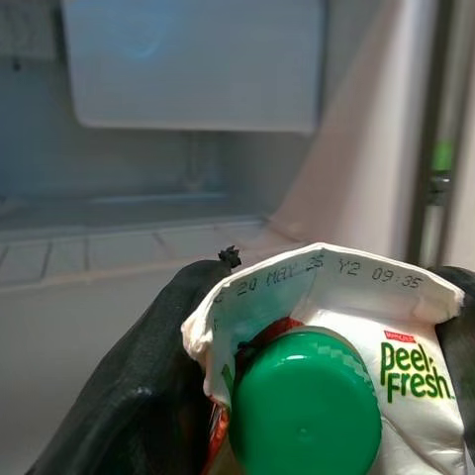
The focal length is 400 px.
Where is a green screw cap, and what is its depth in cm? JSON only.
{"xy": [323, 387], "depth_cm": 6.5}
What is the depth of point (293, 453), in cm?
6.5
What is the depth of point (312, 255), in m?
0.080
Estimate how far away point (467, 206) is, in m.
0.240
